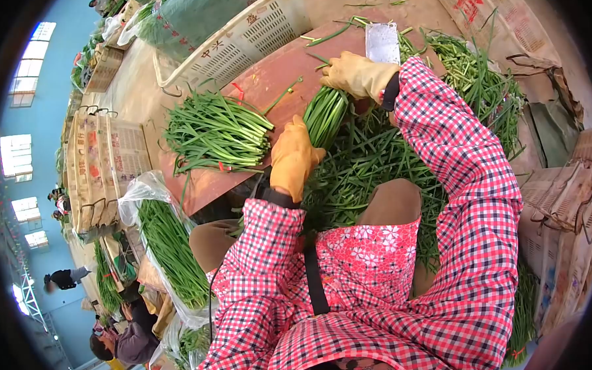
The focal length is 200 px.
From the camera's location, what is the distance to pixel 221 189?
0.539 meters

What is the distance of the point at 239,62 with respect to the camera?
0.743 meters

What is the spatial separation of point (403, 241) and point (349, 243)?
11.2cm

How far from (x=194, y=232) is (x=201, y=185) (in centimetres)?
15.4

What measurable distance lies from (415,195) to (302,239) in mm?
353

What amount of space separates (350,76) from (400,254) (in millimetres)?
336

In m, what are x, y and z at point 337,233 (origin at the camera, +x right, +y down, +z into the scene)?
(0.095, 0.112, 0.447)

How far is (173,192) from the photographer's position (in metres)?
0.605

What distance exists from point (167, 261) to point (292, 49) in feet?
2.914

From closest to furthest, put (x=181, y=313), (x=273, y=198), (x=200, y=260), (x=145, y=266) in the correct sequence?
1. (x=273, y=198)
2. (x=200, y=260)
3. (x=181, y=313)
4. (x=145, y=266)

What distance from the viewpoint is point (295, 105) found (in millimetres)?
449

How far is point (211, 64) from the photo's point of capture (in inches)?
25.74

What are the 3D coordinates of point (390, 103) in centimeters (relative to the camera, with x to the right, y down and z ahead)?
(14.3, -12.5, 26.6)

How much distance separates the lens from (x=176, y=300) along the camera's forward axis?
61.3 cm

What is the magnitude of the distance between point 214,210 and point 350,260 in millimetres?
622

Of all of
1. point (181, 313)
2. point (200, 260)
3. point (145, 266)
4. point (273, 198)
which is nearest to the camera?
point (273, 198)

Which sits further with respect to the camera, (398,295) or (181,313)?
(181,313)

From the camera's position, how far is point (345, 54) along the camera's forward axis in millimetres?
334

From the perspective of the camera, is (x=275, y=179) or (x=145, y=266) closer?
(x=275, y=179)

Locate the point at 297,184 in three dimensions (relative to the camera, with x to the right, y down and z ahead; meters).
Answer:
(0.002, -0.001, 0.319)

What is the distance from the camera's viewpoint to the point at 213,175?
538 millimetres

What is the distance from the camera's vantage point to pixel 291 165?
13.07 inches
